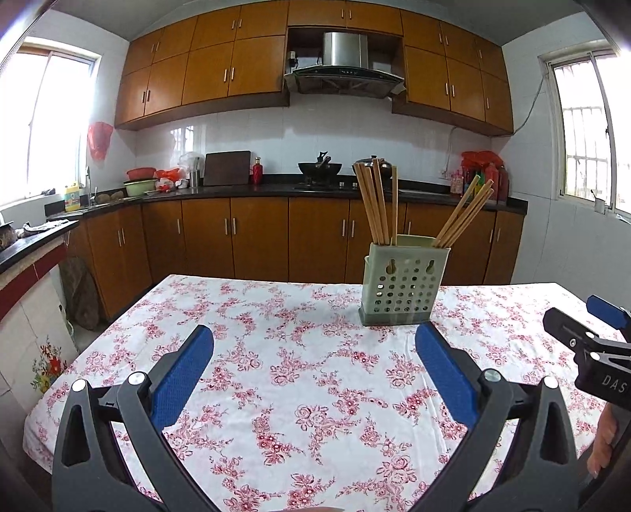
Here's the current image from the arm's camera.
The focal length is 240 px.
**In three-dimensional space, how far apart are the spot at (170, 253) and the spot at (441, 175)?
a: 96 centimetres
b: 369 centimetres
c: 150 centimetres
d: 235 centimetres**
d: 235 centimetres

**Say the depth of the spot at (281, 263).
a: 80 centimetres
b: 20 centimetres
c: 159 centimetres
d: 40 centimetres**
c: 159 centimetres

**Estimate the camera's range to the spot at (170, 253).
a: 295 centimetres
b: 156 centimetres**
b: 156 centimetres

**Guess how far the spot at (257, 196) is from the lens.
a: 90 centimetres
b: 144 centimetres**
b: 144 centimetres

